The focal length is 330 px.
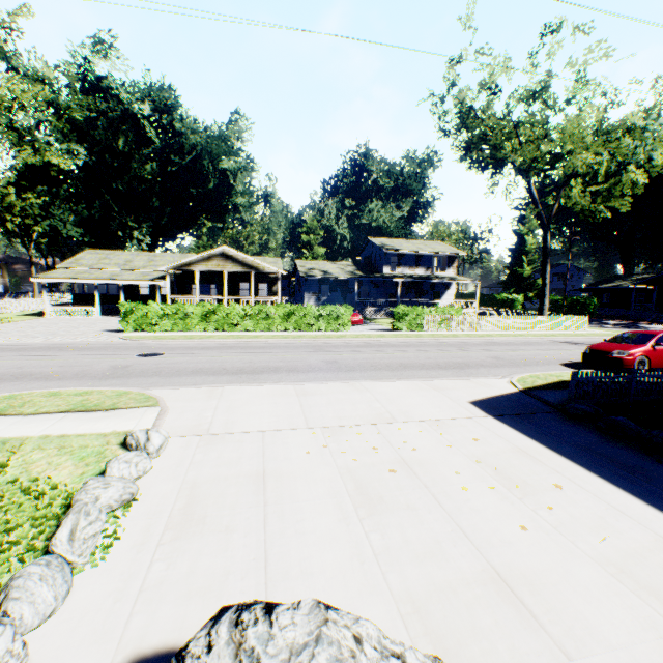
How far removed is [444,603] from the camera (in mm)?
3303

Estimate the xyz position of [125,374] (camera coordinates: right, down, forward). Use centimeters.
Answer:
(-703, 147, 1133)

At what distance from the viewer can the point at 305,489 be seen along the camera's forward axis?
16.8 feet

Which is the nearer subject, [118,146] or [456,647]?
[456,647]

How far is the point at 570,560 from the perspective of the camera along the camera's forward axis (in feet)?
12.7

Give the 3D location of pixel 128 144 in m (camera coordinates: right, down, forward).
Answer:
(-30.66, -28.31, 50.19)

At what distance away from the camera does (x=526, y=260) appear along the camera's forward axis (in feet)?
203

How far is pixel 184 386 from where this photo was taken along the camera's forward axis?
1006 cm

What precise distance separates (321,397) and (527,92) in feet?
86.4

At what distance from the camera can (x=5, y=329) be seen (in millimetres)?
21031

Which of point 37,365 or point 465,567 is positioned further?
point 37,365

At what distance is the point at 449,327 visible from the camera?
84.0ft

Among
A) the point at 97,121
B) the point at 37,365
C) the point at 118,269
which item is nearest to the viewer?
the point at 37,365

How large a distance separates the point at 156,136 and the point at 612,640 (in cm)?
6612

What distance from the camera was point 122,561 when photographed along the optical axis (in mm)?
3701

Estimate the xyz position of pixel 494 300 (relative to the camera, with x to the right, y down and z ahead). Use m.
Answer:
(30.53, -5.72, 62.03)

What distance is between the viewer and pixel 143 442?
596cm

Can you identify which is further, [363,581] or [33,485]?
[33,485]

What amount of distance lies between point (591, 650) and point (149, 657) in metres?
3.79

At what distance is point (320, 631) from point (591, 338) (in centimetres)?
2915

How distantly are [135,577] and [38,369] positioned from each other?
1168 cm

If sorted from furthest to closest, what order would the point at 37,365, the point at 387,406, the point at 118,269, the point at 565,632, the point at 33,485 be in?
the point at 118,269 > the point at 37,365 > the point at 387,406 > the point at 33,485 > the point at 565,632

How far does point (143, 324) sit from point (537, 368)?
21.9 meters
